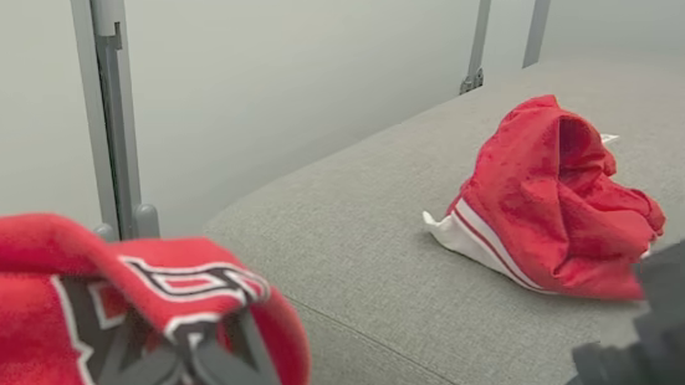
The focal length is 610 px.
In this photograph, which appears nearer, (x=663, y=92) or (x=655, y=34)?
(x=663, y=92)

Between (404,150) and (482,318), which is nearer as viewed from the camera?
(482,318)

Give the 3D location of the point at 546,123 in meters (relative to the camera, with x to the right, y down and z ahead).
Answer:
(0.141, -0.048, 0.476)

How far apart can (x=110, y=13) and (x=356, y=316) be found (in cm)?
48.4

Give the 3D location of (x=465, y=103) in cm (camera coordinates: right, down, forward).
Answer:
(16.8, -12.4, 92.6)

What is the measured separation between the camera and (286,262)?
529 millimetres

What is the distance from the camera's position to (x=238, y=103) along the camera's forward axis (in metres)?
0.945

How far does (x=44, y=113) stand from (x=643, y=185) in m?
0.624

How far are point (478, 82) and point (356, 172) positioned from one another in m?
1.092

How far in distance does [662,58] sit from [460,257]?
32.17 inches

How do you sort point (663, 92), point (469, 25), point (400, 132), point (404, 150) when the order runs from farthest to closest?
point (469, 25), point (663, 92), point (400, 132), point (404, 150)

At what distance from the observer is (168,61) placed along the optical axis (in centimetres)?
80.2

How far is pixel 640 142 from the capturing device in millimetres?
742

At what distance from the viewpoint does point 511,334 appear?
1.459 feet

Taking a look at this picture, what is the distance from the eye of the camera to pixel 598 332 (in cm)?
44.5

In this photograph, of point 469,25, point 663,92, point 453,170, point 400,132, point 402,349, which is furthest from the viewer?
point 469,25

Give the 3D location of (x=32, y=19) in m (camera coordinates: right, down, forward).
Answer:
(-0.333, -0.193, 0.620)

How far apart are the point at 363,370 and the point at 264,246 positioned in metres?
0.154

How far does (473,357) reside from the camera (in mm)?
434

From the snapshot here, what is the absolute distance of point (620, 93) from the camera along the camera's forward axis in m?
0.921

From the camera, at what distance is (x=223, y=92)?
2.983 feet

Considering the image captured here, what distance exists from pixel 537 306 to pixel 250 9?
626 millimetres

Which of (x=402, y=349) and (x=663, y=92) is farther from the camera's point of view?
(x=663, y=92)
